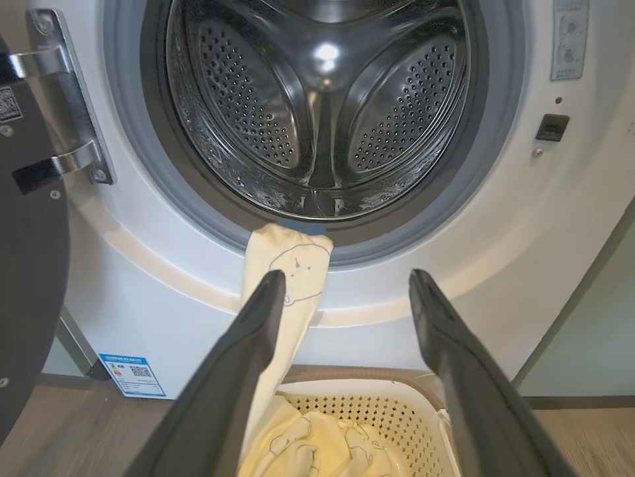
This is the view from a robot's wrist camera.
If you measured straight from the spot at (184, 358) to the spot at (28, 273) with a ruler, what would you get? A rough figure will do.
10 in
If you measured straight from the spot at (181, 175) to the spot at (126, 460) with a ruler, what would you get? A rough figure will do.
19 in
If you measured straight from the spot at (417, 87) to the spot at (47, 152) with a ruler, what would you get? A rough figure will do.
23 in
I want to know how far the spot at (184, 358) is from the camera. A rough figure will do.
18 in
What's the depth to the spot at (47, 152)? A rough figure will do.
11 in
